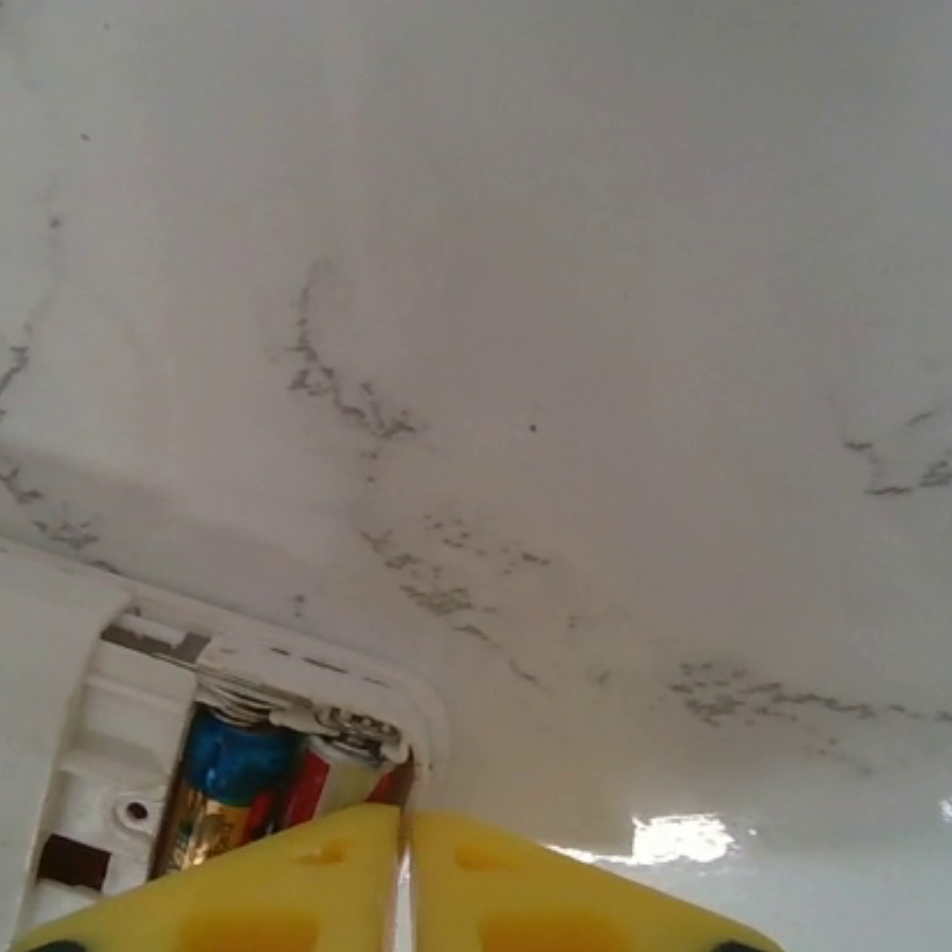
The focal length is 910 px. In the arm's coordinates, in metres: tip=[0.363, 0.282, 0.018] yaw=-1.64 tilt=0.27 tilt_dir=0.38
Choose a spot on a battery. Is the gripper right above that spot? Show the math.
Battery: at (238, 762)
Spot straight below the gripper: (411, 814)
Offset right in the image ~ -0.016 m
Offset up in the image ~ 0.012 m
Image right, in the arm's axes = (cos(yaw), sin(yaw)) = (cos(-1.64), sin(-1.64)) = (-0.069, -0.998)
Image up, in the arm's axes = (-sin(yaw), cos(yaw)) = (0.998, -0.069)
Move = offset right * image right + offset up * image up = -0.016 * (-0.069, -0.998) + 0.012 * (0.998, -0.069) = (0.013, 0.015) m
Target = tip + move = (0.363, 0.282) + (0.013, 0.015) = (0.376, 0.297) m
Length of the move = sqrt(0.013**2 + 0.015**2) = 0.01985 m
Lined up (within 0.02 m)? 0.01985 < 0.02, so yes
